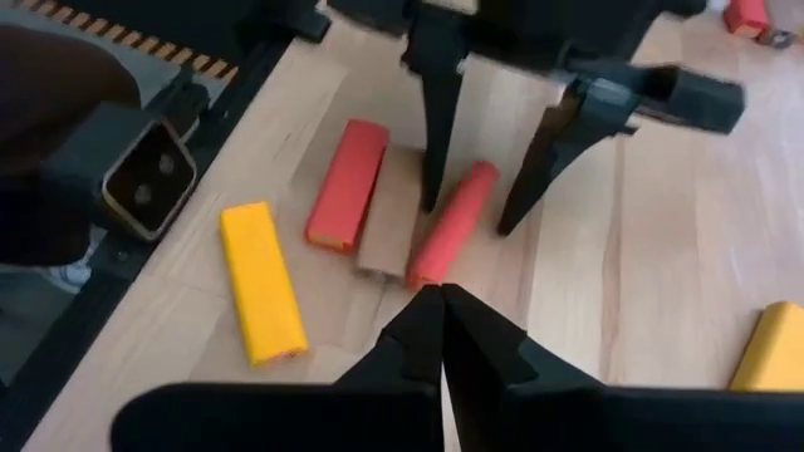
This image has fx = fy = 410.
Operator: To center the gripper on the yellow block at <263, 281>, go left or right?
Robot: Relative to the end effector, the yellow block at <263, 281> falls on the left.
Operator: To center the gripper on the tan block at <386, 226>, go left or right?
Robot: Relative to the end effector, the tan block at <386, 226> falls on the left.
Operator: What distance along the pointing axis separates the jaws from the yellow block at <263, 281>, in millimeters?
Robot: Along where the gripper points, the separation between its tips and the yellow block at <263, 281> is 62 millimeters.
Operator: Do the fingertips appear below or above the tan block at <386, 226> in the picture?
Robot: In the picture, the fingertips are below the tan block at <386, 226>.
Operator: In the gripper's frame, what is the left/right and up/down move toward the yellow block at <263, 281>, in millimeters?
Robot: The sideways and vertical offset from the gripper's axis to the yellow block at <263, 281> is 72 millimeters to the left and 28 millimeters down.
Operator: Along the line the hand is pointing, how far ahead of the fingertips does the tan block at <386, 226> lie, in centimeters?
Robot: Along where the gripper points, the separation between its tips and the tan block at <386, 226> is 9.3 centimeters.
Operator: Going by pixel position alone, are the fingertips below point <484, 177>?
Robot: Yes.
